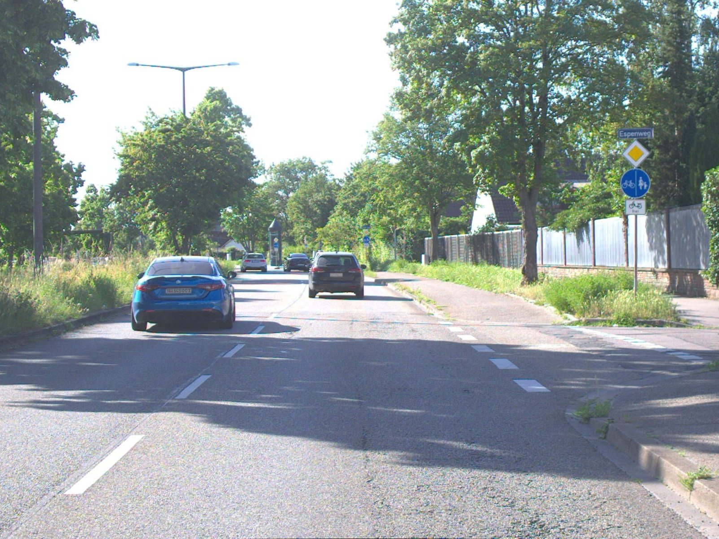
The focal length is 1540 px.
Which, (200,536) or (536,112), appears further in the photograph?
(536,112)

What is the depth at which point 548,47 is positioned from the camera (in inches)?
1567

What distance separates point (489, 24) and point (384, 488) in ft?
117

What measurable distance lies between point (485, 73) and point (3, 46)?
65.0ft

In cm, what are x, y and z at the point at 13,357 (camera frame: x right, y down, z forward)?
(-524, 132, 2334)

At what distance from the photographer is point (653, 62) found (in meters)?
44.8

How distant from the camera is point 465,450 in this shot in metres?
12.0

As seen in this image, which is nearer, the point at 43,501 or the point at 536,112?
the point at 43,501

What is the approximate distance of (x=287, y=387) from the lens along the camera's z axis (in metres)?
17.4

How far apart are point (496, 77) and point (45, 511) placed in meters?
32.0

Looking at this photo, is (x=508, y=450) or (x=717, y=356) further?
(x=717, y=356)

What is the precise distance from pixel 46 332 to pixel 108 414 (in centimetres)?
1251

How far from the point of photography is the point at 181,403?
51.4 feet

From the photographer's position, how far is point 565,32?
4014cm

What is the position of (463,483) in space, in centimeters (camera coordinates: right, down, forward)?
(70, 144, 1039)

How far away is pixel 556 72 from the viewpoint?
40.7 metres

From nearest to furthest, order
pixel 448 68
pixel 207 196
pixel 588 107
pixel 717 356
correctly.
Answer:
pixel 717 356
pixel 448 68
pixel 588 107
pixel 207 196

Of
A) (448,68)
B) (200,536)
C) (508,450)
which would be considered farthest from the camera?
(448,68)

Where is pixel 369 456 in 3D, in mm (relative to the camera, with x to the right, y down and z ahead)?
(76, 1398, 11611)

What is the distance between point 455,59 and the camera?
137 ft

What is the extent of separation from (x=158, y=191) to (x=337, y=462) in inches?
2710

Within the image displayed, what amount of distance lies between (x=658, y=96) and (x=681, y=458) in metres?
33.4

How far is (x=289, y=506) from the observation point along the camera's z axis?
944 centimetres
